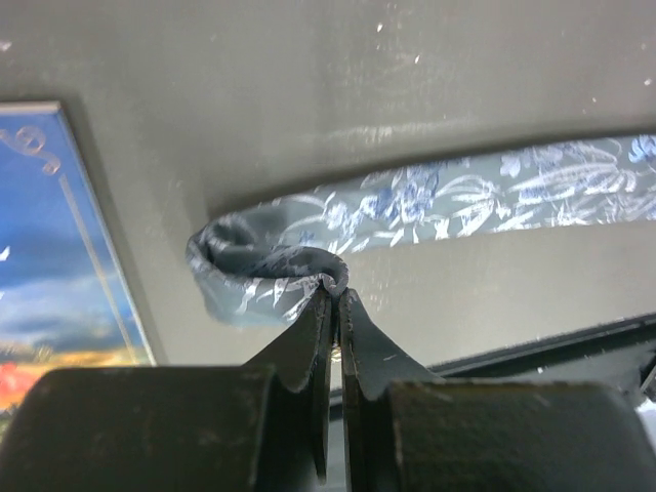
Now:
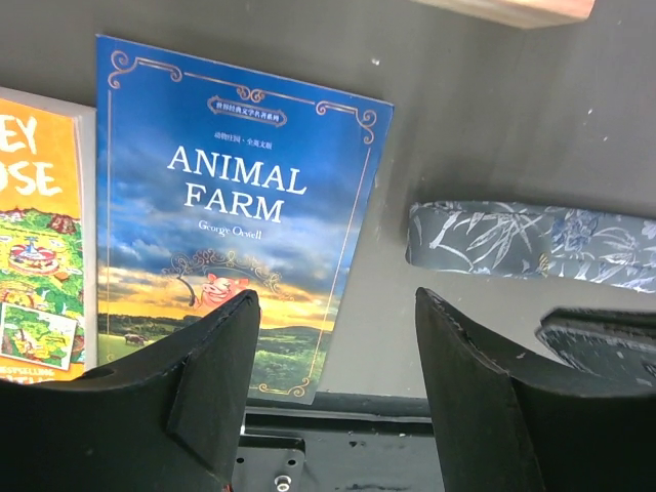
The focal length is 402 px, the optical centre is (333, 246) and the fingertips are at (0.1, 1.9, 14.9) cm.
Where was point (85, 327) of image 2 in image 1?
out of view
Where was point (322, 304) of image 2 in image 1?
[124, 359]
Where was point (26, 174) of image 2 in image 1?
out of view
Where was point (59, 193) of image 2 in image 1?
out of view
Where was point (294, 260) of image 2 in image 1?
[56, 328]
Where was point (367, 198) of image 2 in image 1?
[106, 235]
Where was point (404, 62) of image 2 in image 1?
[56, 28]
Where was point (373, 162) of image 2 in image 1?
[80, 192]
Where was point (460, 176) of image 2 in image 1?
[236, 169]
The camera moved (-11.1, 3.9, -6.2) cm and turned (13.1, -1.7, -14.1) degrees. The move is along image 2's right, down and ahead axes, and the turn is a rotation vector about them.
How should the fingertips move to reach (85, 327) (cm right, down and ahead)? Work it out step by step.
Same point in image 1: out of view, so can't triangulate
Depth ~ 23.5 cm
Right of the camera ~ -14.7 cm
Down from the camera ~ 4.8 cm
Offset = (right, down, depth) - fingertips = (-14.7, 4.8, 23.5) - (0.1, 1.9, 14.9) = (-14.8, 2.9, 8.6) cm
Between the fingers? no
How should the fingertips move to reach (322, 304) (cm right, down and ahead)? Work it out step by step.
Same point in image 1: (124, 359)
Lens distortion: small
Without the rotation = (124, 359) rotated by (-13.1, 1.7, 14.1) degrees = (89, 404)
Parallax in x = 89 - 322 = -233 px
Pixels from centre = 89 - 333 = -244 px
Depth = (focal length * move right - pixels from centre * move ahead) / parallax = (402 * (-11.1) - (-244) * (-6.2)) / (-233) = (-4462.2 - 1512.8) / (-233) = -5975 / (-233) = 25.6 cm
Right of the camera = (x - centre x) * depth / focal length = (322 - 333) * 25.6 / 402 = -0.7 cm
Down from the camera = (y - centre y) * depth / focal length = (304 - 246) * 25.6 / 402 = 3.7 cm
Offset = (right, down, depth) - fingertips = (-0.7, 3.7, 25.6) - (0.1, 1.9, 14.9) = (-0.8, 1.8, 10.7) cm
Between the fingers? no
